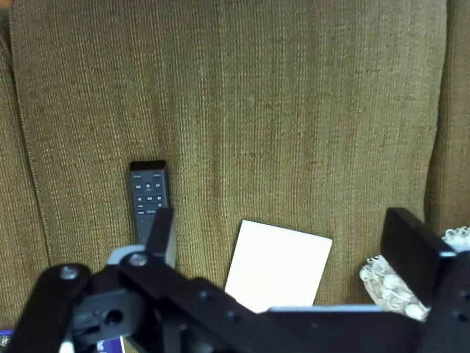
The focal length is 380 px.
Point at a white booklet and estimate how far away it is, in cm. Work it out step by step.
Position in the image: (277, 265)
Endpoints: (231, 260), (319, 282)
Span in pixels = √((319 - 231)² + (282 - 260)²) = 91 px
True span ≈ 12.6 cm
Distance = focal length × true span / span in pixels = 380 × 12.6 / 91 = 52.6 cm
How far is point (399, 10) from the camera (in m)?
0.463
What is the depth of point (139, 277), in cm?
10.7
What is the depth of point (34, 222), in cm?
51.4
